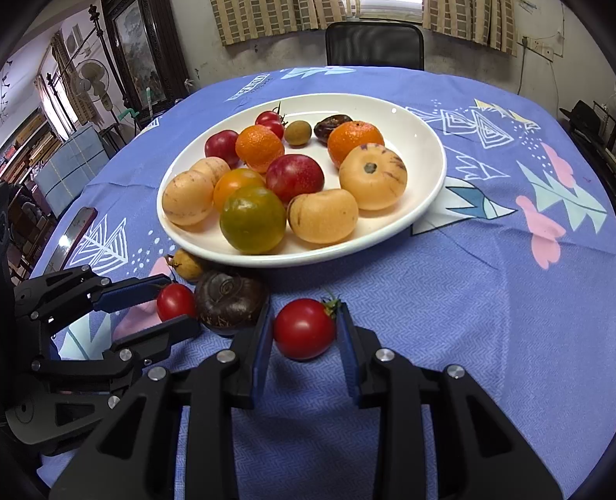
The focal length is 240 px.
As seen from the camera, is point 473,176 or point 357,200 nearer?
point 357,200

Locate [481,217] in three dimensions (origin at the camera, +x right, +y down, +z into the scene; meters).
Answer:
(0.137, -0.026, 0.151)

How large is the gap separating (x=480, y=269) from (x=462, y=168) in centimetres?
11.7

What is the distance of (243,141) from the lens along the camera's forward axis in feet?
0.601

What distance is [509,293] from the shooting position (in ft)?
0.354

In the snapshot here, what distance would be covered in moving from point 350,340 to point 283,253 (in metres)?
0.071

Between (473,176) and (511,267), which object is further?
(473,176)

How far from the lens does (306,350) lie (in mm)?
107

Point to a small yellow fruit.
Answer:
[188, 263]

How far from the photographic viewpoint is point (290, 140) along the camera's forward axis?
0.223 m

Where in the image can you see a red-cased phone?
[76,230]

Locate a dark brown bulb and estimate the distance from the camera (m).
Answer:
[229,302], 0.124 m

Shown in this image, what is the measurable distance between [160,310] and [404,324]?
147 mm

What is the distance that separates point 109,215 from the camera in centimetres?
24.5

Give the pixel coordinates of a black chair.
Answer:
[375,43]

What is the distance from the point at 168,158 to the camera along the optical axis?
0.285m

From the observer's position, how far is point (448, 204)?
0.164 meters

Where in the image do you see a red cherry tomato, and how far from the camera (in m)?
(174, 300), 0.127 m

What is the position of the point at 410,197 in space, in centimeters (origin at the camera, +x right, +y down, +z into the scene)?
(7.1, -3.6, 15.3)

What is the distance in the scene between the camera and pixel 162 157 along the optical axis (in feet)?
0.962

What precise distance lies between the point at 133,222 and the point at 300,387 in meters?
0.248

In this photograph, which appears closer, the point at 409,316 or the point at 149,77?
the point at 409,316

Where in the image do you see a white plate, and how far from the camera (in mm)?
[420,125], 185 mm
